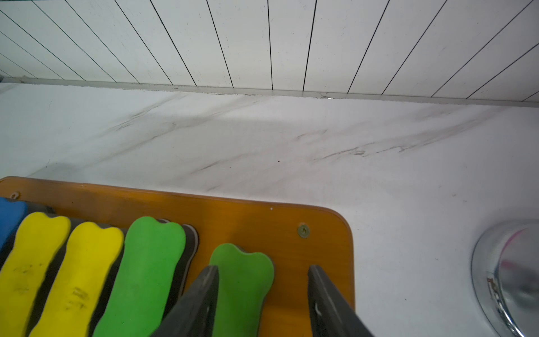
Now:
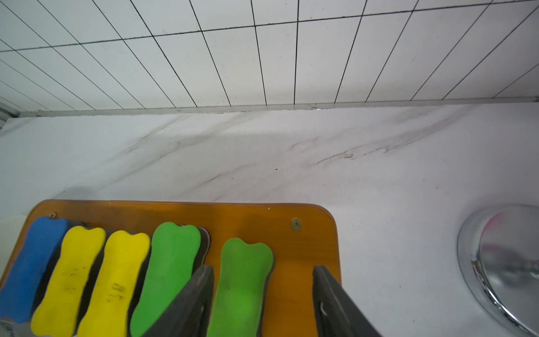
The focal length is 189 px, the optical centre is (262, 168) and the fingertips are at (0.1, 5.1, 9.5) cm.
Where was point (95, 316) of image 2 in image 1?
[49, 327]
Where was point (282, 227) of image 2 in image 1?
[286, 232]
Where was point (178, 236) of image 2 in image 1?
[158, 235]
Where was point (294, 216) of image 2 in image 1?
[301, 220]
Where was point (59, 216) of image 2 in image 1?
[21, 198]
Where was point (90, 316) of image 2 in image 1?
[43, 325]
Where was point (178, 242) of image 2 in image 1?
[157, 242]
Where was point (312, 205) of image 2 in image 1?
[324, 209]
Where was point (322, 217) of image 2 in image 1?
[336, 225]
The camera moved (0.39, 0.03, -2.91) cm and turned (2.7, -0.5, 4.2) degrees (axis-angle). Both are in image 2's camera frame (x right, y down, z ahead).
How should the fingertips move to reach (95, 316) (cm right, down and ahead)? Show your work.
Same point in image 1: (49, 327)
Lens distortion: small
Without the rotation = (49, 327) rotated by (-2.7, 0.5, -4.2) degrees = (56, 357)
Shift in y = 357 - 316 = 41 px
Pixels from centre = 357 - 168 = 189 px
Depth = (focal length · move down - pixels from centre · move ahead) / shift = (189 · 0.03 - 189 · (-2.91)) / 41 = (5.67 - (-549.99)) / 41 = 555.66 / 41 = 13.6 cm
Right of the camera ≈ -12.1 cm
Down from the camera ≈ 10.0 cm
From the fingertips = (right, down, depth) - fingertips = (-12.1, 10.0, 13.6) - (0.1, 5.1, 9.5) = (-12.2, 4.9, 4.1) cm
Between the fingers? no
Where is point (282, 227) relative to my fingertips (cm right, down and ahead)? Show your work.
Same point in image 1: (286, 232)
Lens distortion: small, but non-square pixels can throw off triangulation
Estimated depth ≈ 15.3 cm
Right of the camera ≈ 1.7 cm
Down from the camera ≈ 4.4 cm
From the fingertips = (right, down, depth) - fingertips = (1.7, 4.4, 15.3) - (0.1, 5.1, 9.5) = (1.6, -0.7, 5.8) cm
Between the fingers? no
